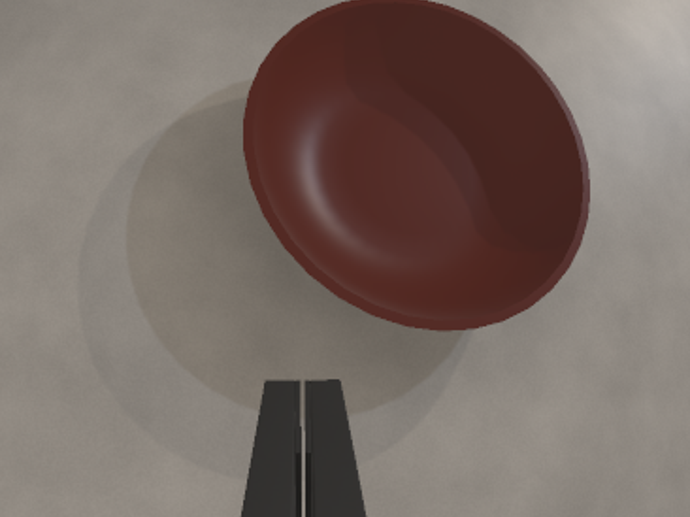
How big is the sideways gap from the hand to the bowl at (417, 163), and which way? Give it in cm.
3.9 cm right
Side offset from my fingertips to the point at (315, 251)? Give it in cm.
0.4 cm right
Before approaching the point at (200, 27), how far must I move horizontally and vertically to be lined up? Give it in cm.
3.7 cm left / 8.0 cm up
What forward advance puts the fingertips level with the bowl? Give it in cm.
Roughly 9.7 cm
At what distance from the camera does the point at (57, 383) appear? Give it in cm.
Roughly 15.6 cm
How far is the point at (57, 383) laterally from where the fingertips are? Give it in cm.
7.2 cm left
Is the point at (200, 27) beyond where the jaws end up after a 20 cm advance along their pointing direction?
No
